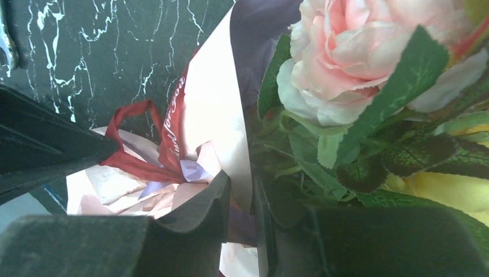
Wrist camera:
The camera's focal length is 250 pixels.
Tap the bouquet at (355, 96) on its left side, camera view. Does the bouquet at (355, 96) end up closer or farther, relative to the yellow rose at (443, 187)? -> closer
Counting items across the picture from one side, which side, right or left, should you count from for the bouquet at (355, 96) to be counted before the yellow rose at (443, 187)? -> left
If objects were handed over in order from the top of the image to the bottom, which of the yellow rose at (443, 187) or the bouquet at (355, 96) would be handed over last? -> the yellow rose
